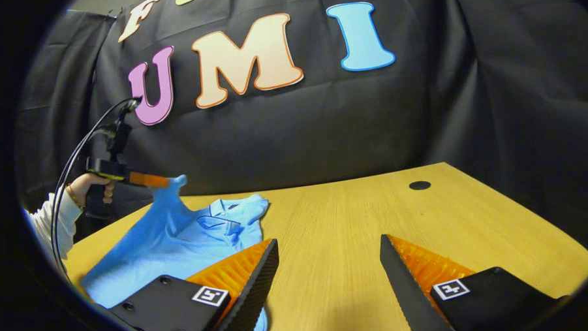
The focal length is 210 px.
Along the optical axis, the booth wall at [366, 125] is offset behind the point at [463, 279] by 19.9in.
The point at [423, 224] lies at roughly 11.6in from the camera.
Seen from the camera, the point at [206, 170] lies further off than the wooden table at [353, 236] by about 14.8in.
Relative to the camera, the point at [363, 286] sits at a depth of 8.3in.
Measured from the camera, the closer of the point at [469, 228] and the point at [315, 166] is the point at [469, 228].
